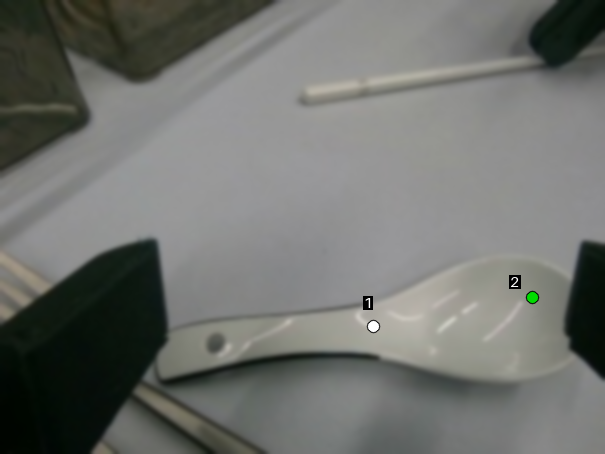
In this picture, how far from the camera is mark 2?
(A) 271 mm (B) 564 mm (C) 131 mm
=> C
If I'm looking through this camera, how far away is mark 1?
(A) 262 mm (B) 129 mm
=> B
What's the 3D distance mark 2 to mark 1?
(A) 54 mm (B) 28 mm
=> A
